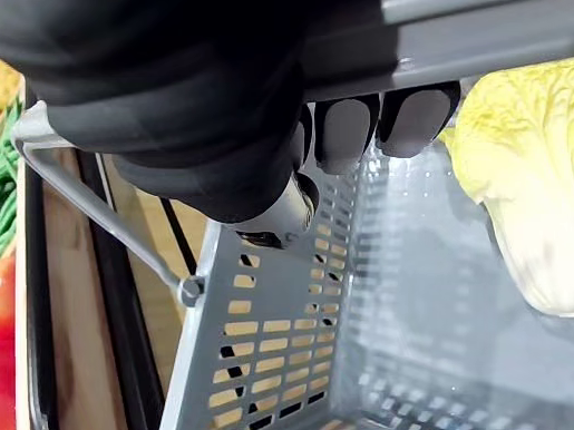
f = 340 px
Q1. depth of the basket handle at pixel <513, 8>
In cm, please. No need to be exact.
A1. Around 6 cm.

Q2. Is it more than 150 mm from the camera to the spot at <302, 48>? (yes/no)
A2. No

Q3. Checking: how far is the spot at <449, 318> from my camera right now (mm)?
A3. The depth is 290 mm.

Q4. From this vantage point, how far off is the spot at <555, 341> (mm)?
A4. Roughly 247 mm from the viewpoint.

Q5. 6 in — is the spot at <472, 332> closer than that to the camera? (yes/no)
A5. No

